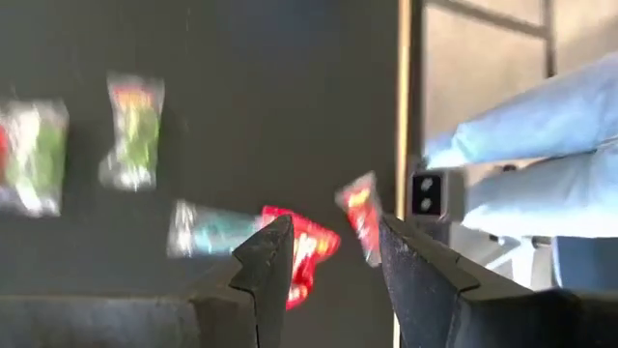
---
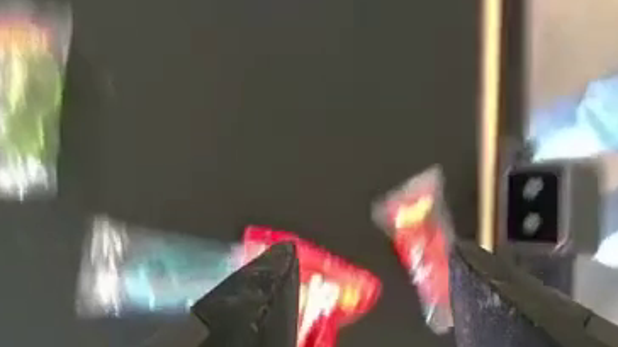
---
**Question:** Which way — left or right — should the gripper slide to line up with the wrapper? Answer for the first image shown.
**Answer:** left

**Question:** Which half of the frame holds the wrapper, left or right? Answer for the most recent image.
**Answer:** left

